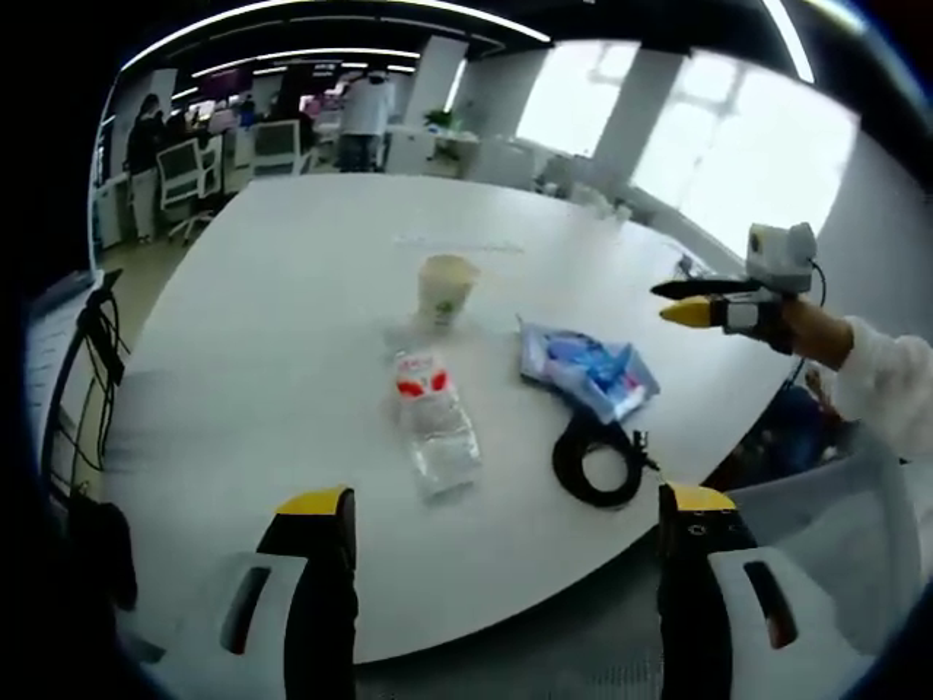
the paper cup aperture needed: 62 millimetres
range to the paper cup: 336 millimetres
